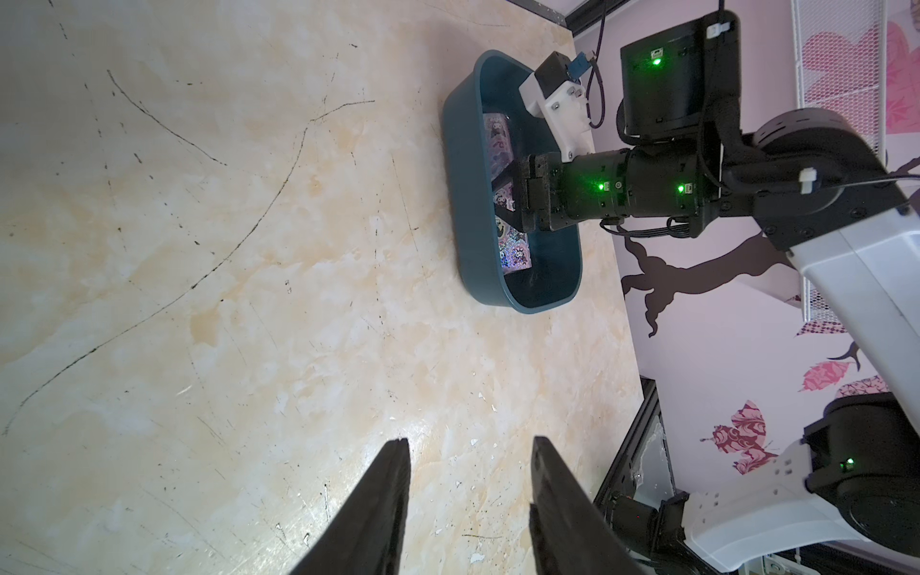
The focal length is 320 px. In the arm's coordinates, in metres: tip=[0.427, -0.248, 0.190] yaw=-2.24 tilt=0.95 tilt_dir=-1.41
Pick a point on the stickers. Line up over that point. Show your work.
Stickers: at (497, 144)
Spot straight below the gripper: (289, 391)
Gap right in the image ~ 0.206 m
Gap up in the image ~ 0.247 m
Image right, in the arm's axes = (cos(yaw), sin(yaw)) = (cos(-2.24), sin(-2.24)) = (-0.620, -0.784)
Image up, in the arm's axes = (-sin(yaw), cos(yaw)) = (0.784, -0.620)
Move = gap right * image right + gap up * image up = 0.206 * (-0.620, -0.784) + 0.247 * (0.784, -0.620) = (0.066, -0.315) m
Goal = tip + move = (0.427, -0.248) + (0.066, -0.315) = (0.493, -0.563) m
Distance to move = sqrt(0.066**2 + (-0.315)**2) = 0.322 m
Lined up before the move (within 0.02 m)? 0.322 >= 0.02, so no
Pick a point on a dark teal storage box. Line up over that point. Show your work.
Dark teal storage box: at (467, 199)
Spot straight below the gripper: (289, 391)
Gap right in the image ~ 0.133 m
Gap up in the image ~ 0.154 m
Image right, in the arm's axes = (cos(yaw), sin(yaw)) = (cos(-2.24), sin(-2.24)) = (-0.620, -0.784)
Image up, in the arm's axes = (-sin(yaw), cos(yaw)) = (0.784, -0.620)
Move = gap right * image right + gap up * image up = 0.133 * (-0.620, -0.784) + 0.154 * (0.784, -0.620) = (0.038, -0.200) m
Goal = tip + move = (0.427, -0.248) + (0.038, -0.200) = (0.465, -0.448) m
Distance to move = sqrt(0.038**2 + (-0.200)**2) = 0.204 m
Lined up before the move (within 0.02 m)? 0.204 >= 0.02, so no
